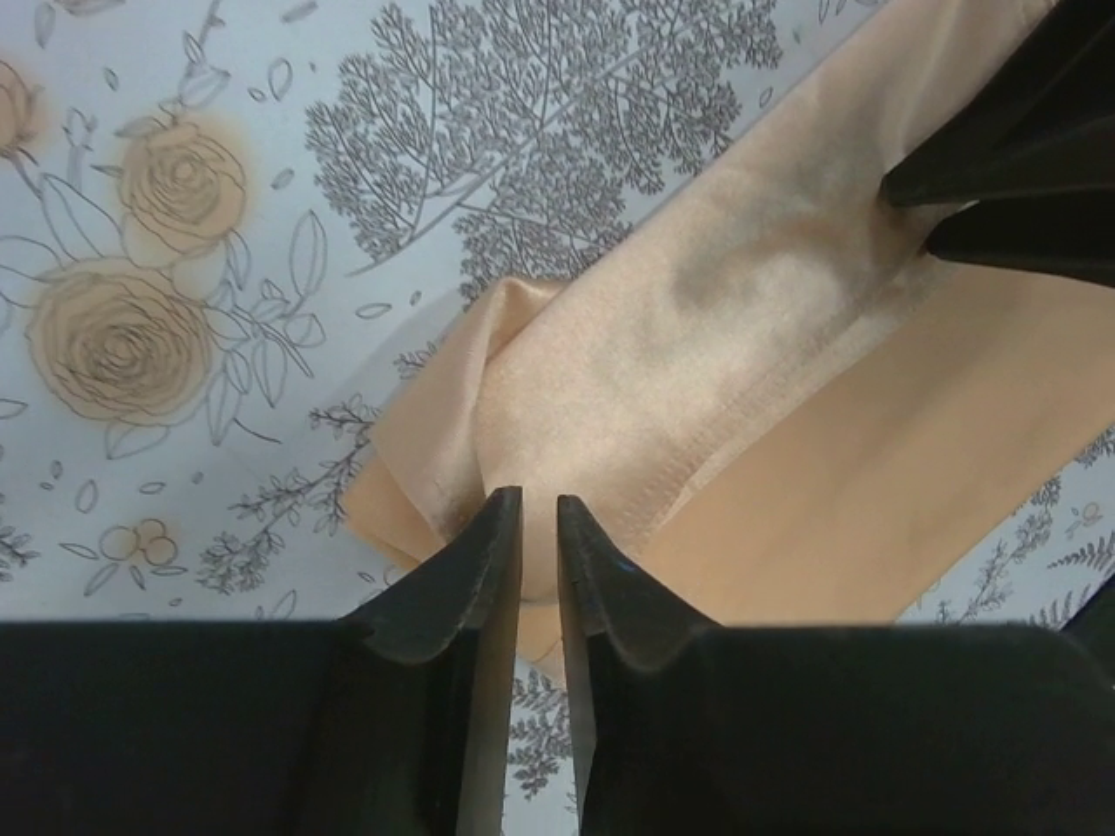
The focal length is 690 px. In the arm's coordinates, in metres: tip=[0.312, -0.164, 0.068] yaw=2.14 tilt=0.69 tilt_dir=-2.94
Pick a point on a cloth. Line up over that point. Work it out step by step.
Cloth: at (614, 391)
Going straight down, the gripper lands at: (503, 462)
Error right in the image ~ 0.032 m
Error up in the image ~ 0.016 m
Image right, in the arm's axes = (cos(yaw), sin(yaw)) = (cos(2.14), sin(2.14)) = (-0.539, 0.842)
Image up, in the arm's axes = (-sin(yaw), cos(yaw)) = (-0.842, -0.539)
Move = error right * image right + error up * image up = 0.032 * (-0.539, 0.842) + 0.016 * (-0.842, -0.539) = (-0.031, 0.018) m
New position = tip + move = (0.312, -0.164) + (-0.031, 0.018) = (0.281, -0.146) m
Length of the move = sqrt((-0.031)**2 + 0.018**2) = 0.036 m
Lined up to begin with (within 0.02 m)? 0.036 >= 0.02, so no
